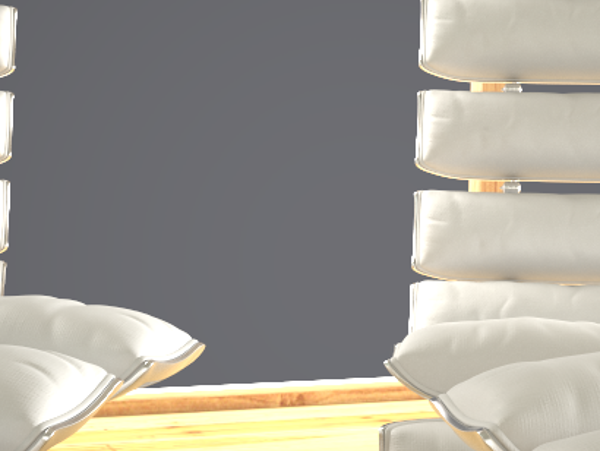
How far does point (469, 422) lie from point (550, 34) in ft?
3.85

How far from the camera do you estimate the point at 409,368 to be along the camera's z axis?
1.34 meters

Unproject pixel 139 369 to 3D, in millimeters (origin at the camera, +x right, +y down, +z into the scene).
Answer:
(-130, 118, 1072)

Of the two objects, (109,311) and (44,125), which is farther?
(44,125)

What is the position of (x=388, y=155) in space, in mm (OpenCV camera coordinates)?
(206, -162, 3003)

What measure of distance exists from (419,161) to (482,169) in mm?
94

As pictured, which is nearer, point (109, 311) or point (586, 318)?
point (109, 311)

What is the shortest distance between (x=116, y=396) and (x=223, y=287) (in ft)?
6.00

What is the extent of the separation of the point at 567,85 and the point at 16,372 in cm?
238

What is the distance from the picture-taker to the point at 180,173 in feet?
9.39

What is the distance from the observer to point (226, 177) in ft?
9.49

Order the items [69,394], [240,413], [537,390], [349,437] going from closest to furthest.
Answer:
[537,390], [69,394], [349,437], [240,413]

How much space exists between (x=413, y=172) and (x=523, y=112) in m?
1.15

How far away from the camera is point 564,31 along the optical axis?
6.28ft

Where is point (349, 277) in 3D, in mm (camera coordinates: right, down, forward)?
(114, 120, 2991)

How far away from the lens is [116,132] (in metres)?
2.82

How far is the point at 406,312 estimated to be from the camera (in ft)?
9.97

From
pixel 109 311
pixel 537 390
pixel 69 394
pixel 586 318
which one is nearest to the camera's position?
pixel 537 390

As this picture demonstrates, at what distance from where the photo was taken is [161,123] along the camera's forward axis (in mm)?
2843

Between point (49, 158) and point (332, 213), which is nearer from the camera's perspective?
point (49, 158)

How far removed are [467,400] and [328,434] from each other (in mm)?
1804

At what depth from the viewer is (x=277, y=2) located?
290cm

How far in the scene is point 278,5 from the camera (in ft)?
9.53
